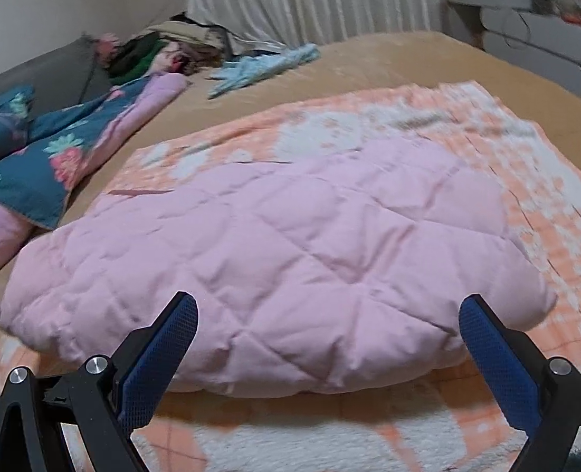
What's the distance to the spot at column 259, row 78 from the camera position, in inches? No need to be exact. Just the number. 46
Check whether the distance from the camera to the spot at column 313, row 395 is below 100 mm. nope
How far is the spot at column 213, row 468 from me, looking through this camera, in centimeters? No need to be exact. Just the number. 23
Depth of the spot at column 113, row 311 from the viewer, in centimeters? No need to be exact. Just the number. 25
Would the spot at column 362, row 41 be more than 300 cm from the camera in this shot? nope
